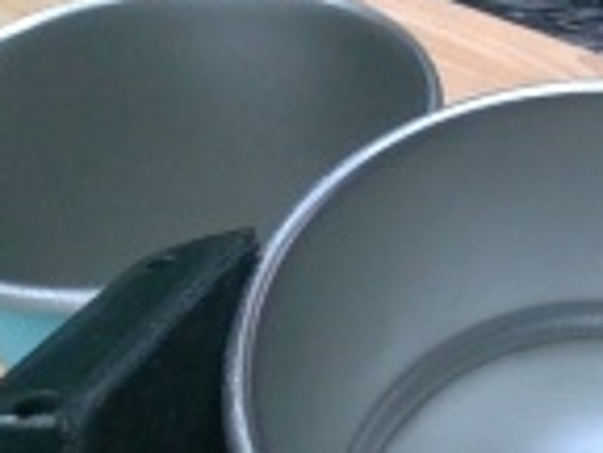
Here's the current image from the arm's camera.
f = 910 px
Where in the image can you see a teal cup?
<123, 140>
